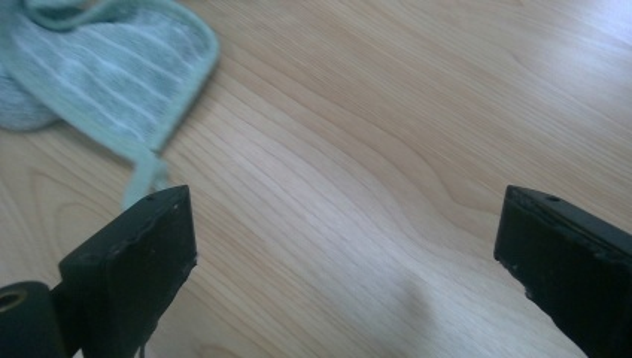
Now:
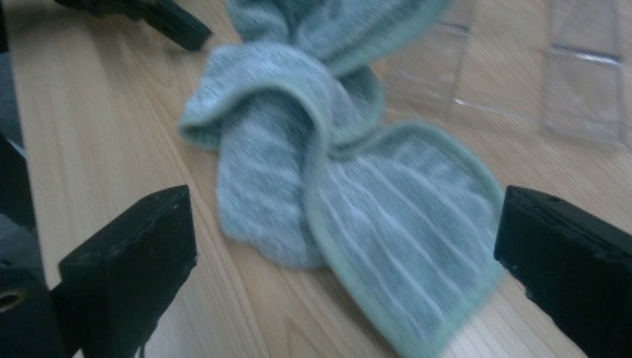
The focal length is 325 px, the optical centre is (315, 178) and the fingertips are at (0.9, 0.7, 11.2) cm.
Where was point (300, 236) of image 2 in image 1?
[13, 88]
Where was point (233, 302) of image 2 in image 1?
out of view
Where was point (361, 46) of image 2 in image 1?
out of view
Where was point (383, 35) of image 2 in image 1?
out of view
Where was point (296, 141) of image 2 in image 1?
out of view
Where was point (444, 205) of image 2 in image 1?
[152, 42]
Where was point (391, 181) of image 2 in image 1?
[107, 36]
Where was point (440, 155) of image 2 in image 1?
[163, 17]
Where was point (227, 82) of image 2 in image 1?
out of view
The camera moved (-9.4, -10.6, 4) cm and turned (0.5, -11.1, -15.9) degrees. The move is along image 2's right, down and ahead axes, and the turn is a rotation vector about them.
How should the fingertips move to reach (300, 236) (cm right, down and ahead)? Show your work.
Match in image 1: (13, 88)
Lens distortion: small
With the camera's turn undone = (13, 88) rotated by (-0.5, 11.1, 15.9) degrees = (143, 42)
Parallax in y = 42 - 236 = -194 px
Pixels from centre = 42 - 178 = -136 px
Depth = (focal length * move down - pixels from centre * move ahead) / parallax = (325 * (-10.6) - (-136) * 4) / (-194) = (-3445 - (-544)) / (-194) = -2901 / (-194) = 15.0 cm
Right of the camera = (x - centre x) * depth / focal length = (300 - 315) * 15.0 / 325 = -0.7 cm
Down from the camera = (y - centre y) * depth / focal length = (236 - 178) * 15.0 / 325 = 2.7 cm
From the fingertips = (right, down, depth) - fingertips = (-0.7, 2.7, 15.0) - (0.9, 0.7, 11.2) = (-1.6, 2.0, 3.8) cm
If I closed now, would that point be between the fingertips? no
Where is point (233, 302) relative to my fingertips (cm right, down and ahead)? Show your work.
Match in image 1: out of view, so can't triangulate
Depth: about 15.6 cm
Right of the camera = (x - centre x) * depth / focal length = (233 - 315) * 15.6 / 325 = -3.9 cm
Down from the camera = (y - centre y) * depth / focal length = (302 - 178) * 15.6 / 325 = 6.0 cm
From the fingertips = (right, down, depth) - fingertips = (-3.9, 6.0, 15.6) - (0.9, 0.7, 11.2) = (-4.8, 5.3, 4.4) cm
If I closed now, would that point be between the fingertips? no
